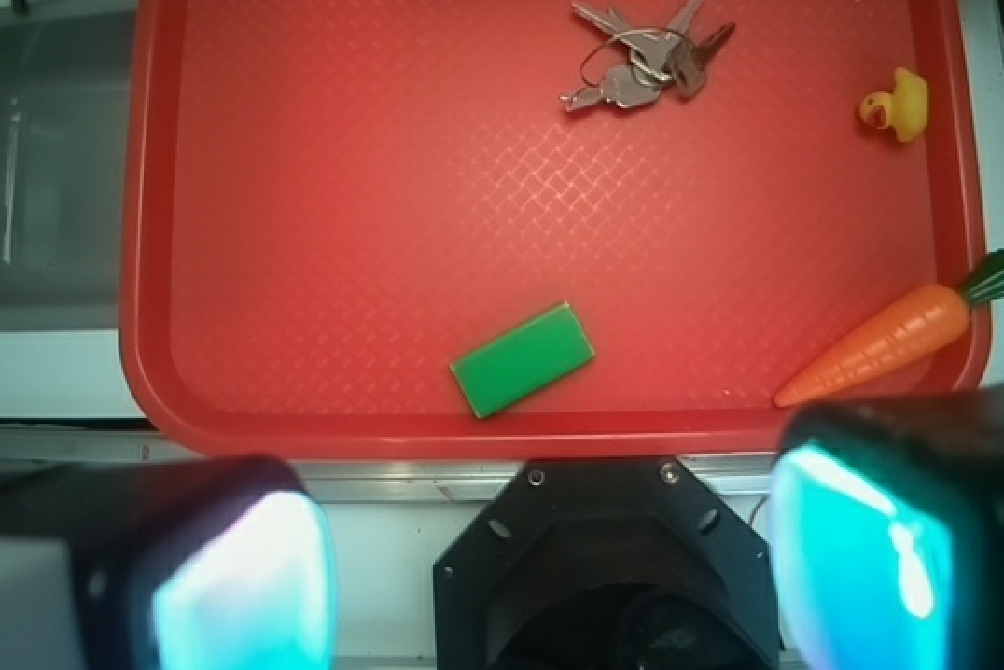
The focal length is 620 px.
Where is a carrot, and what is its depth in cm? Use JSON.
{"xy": [898, 335], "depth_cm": 27.8}
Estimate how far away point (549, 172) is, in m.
0.30
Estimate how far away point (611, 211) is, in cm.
30.2
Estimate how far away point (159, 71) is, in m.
0.29
